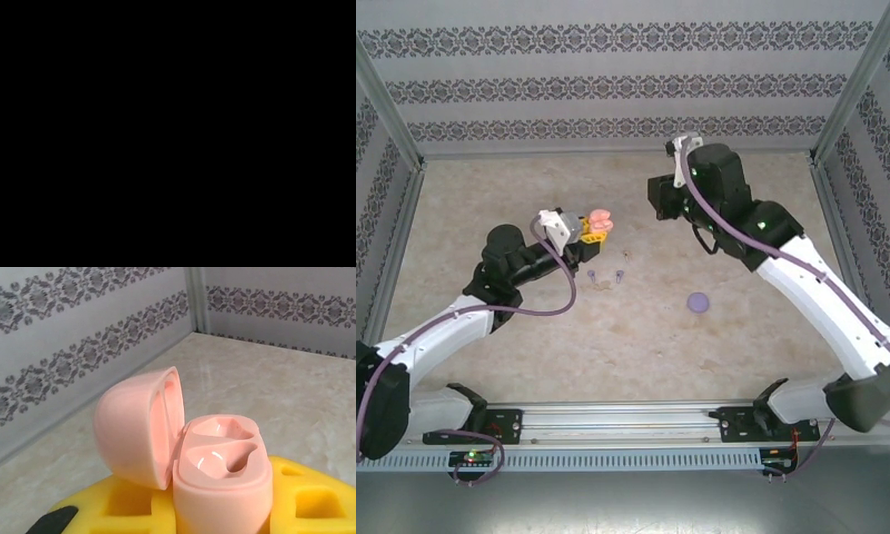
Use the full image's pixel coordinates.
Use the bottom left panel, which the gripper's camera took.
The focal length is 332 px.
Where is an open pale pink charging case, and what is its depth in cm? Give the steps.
Pixel: (220, 471)
Edges: (126, 380), (256, 531)
Apparent size = √((256 - 126)² + (531 - 380)²) = 199 px
True size ≈ 4.0 cm
Distance from the camera = focal length × true size / apparent size = 332 × 4.0 / 199 = 6.7 cm
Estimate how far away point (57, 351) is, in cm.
57.6
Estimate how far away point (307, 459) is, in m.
0.45
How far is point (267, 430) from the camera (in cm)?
50.6
